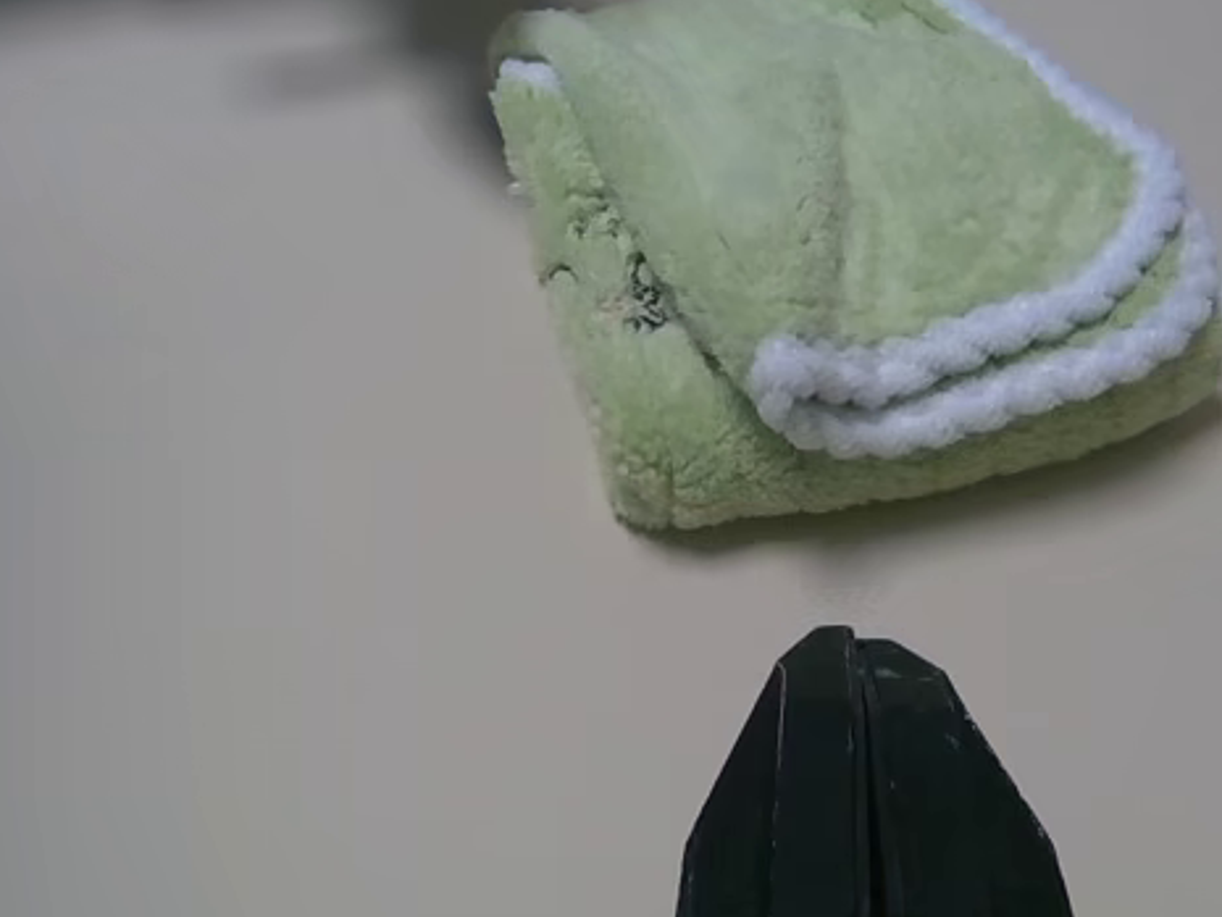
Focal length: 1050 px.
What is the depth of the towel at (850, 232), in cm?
21.6
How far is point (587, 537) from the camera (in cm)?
20.0
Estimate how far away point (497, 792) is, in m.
0.167
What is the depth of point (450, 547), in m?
0.196
